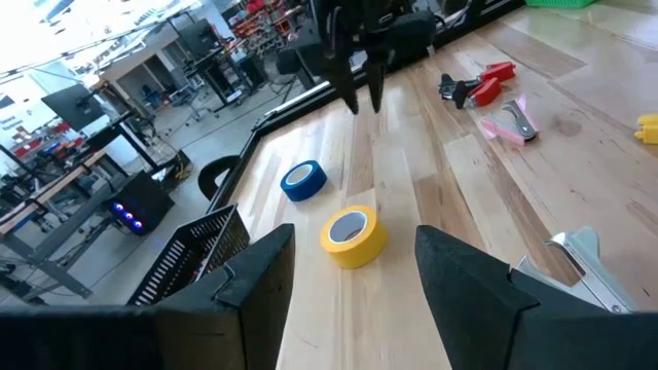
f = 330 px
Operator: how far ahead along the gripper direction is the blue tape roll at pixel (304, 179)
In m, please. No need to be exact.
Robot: 0.33 m
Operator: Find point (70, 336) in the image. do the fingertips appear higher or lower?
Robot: higher
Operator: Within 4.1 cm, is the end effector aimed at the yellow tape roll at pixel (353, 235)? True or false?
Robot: false
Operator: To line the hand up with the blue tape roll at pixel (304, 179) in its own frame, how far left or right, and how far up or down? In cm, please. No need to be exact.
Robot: left 5 cm; down 9 cm
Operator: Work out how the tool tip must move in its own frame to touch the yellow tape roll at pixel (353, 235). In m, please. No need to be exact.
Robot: right 0.01 m; down 0.10 m; forward 0.19 m
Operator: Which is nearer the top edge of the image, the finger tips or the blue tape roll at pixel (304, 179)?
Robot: the blue tape roll at pixel (304, 179)
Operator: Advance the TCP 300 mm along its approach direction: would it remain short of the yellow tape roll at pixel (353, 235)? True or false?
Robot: false
